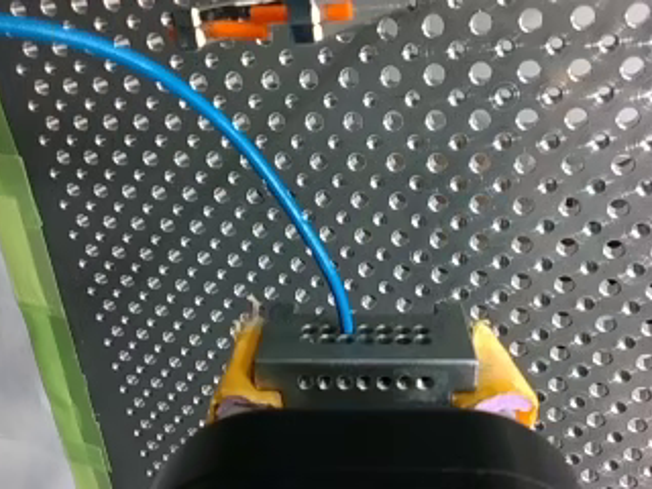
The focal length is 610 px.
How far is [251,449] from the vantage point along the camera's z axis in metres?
0.078

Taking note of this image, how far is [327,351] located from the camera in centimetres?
11.4

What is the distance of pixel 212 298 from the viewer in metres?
0.375

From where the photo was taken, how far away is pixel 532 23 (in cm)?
24.9

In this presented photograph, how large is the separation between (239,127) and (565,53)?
0.522 feet

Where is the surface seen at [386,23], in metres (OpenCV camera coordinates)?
(0.026, -0.096, 0.270)

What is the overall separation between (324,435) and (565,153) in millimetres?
223

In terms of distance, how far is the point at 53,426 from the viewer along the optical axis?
49.8cm

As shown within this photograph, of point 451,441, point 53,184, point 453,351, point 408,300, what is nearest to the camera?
point 451,441

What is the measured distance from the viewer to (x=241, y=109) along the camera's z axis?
1.025 feet

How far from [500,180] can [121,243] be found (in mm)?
230

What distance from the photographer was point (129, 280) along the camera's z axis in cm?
39.5

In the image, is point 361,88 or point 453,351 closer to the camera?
point 453,351

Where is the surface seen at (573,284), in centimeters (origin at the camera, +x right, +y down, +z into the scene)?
(11.9, 1.9, 29.0)

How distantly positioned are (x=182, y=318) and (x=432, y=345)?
300 mm

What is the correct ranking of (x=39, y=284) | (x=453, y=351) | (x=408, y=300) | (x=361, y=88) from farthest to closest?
(x=39, y=284) → (x=408, y=300) → (x=361, y=88) → (x=453, y=351)

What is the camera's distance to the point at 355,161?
0.305m

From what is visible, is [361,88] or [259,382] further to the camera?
[361,88]

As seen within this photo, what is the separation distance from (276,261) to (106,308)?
13.8 cm

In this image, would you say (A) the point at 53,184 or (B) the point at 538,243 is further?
(A) the point at 53,184

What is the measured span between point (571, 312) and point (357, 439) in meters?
0.247

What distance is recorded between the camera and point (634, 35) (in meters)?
0.238

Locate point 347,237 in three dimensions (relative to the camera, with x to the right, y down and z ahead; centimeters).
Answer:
(1.1, -0.4, 32.3)
